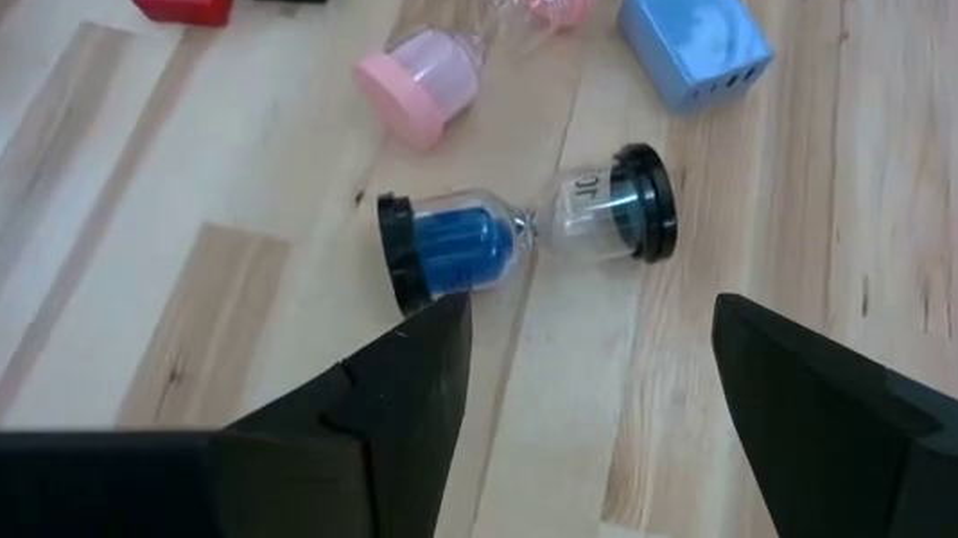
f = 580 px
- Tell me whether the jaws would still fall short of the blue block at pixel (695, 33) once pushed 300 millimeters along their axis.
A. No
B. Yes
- A
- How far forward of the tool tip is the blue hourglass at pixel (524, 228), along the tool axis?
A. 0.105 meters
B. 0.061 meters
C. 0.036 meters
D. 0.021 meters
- A
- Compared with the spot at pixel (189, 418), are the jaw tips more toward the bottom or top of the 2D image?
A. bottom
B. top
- B
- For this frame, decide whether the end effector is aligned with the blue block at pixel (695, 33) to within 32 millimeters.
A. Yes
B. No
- B
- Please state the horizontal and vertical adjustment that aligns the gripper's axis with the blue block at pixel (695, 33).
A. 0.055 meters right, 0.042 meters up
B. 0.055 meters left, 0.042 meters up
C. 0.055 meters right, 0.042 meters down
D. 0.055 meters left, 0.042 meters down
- A
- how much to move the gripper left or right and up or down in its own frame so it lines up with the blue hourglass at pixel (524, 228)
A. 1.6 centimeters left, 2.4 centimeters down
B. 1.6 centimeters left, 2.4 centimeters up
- A
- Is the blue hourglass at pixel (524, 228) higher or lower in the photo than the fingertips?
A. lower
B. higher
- B
